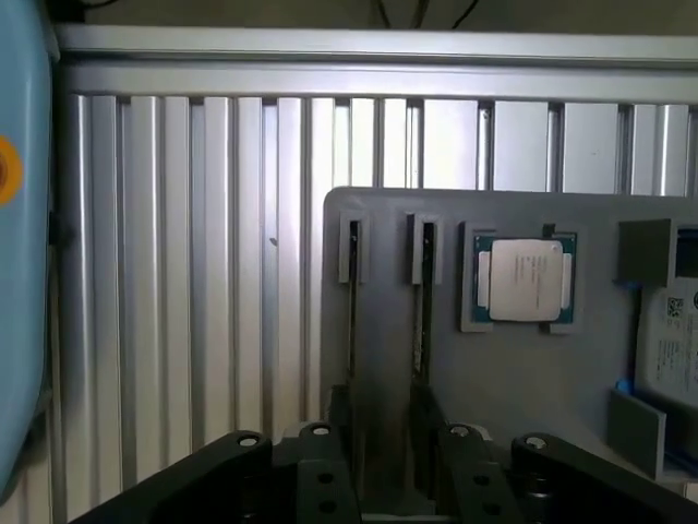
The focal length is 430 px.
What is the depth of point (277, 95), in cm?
23.7
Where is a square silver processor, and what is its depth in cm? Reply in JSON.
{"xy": [527, 294], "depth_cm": 22.1}
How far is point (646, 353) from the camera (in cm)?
22.3
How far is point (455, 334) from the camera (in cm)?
23.5
